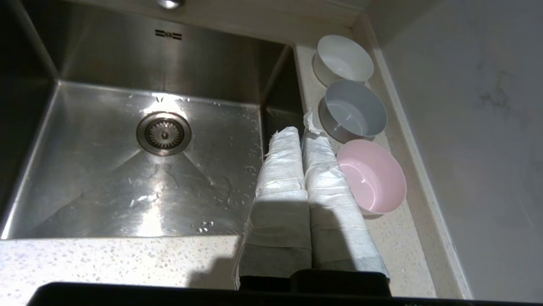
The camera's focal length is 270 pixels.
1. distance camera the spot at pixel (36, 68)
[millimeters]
549 mm
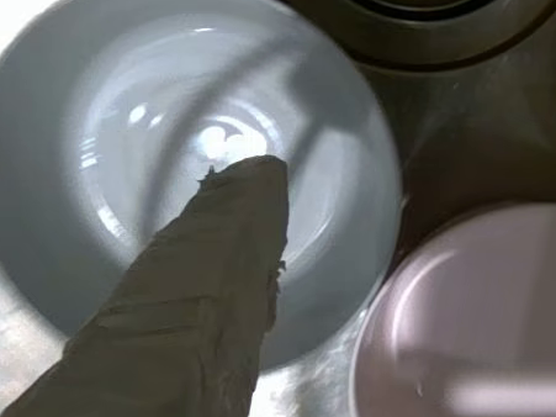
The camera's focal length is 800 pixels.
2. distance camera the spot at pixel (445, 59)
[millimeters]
271 mm
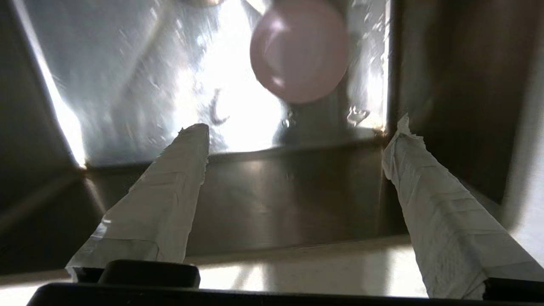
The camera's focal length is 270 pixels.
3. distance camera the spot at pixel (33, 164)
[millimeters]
361 mm
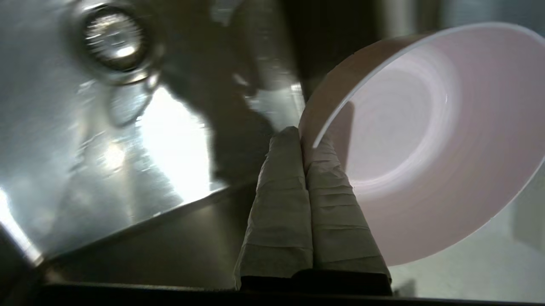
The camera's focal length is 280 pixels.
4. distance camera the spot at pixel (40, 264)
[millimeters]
406 mm
